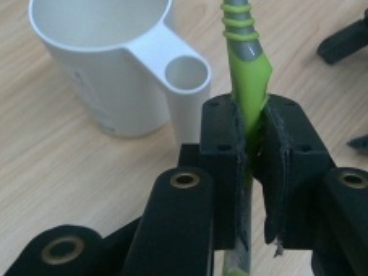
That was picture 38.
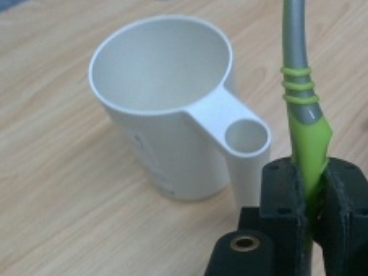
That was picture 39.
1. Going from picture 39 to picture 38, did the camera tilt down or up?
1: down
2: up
1
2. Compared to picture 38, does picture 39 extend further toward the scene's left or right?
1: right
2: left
2
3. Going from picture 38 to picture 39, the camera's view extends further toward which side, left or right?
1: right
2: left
2
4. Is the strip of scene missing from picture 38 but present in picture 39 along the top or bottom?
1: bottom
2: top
2
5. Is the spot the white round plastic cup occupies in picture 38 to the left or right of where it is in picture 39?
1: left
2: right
1
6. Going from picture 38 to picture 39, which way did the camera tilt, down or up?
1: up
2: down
1
